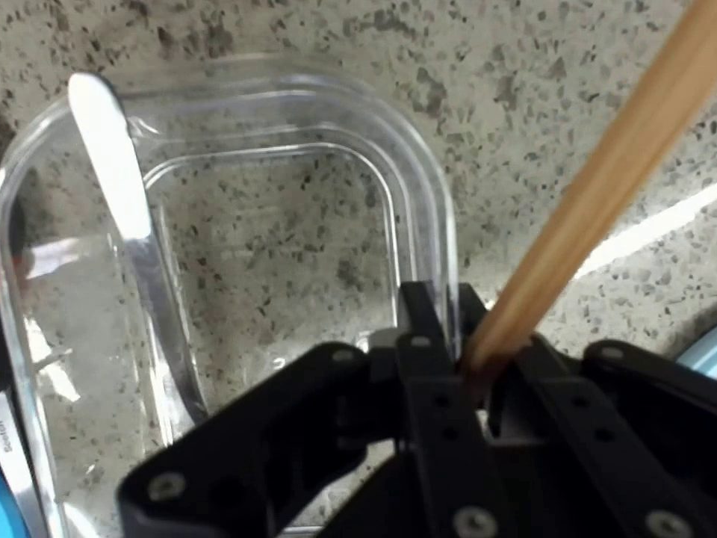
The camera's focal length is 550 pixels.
how far away is point (538, 506) from the camera in this shot
(Unit: centimetres) Number only.
8.3

Depth estimate for point (243, 472), please. (Unit: centimetres) Number only.
8.8

the depth at point (151, 382)? (Unit: centimetres) Number only.
21.8

Estimate the camera's range to point (346, 255). (Unit: centimetres) Number only.
20.7

Estimate the camera's range to point (703, 406). (Unit: centimetres) Number only.
10.6

